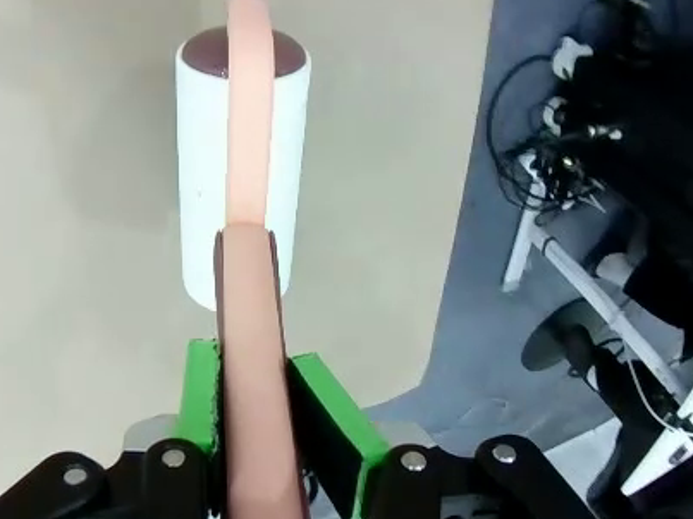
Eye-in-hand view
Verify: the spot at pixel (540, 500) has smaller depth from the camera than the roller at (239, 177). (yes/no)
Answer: yes
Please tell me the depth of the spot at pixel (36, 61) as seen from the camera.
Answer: about 21.1 cm
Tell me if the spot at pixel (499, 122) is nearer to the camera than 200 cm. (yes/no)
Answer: yes
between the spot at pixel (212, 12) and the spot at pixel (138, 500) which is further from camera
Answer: the spot at pixel (212, 12)
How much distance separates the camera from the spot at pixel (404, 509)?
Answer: about 9.6 cm
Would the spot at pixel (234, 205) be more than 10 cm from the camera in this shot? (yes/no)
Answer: yes
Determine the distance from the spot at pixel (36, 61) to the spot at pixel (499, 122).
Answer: about 123.4 cm
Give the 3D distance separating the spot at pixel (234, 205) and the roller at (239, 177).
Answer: about 0.9 cm
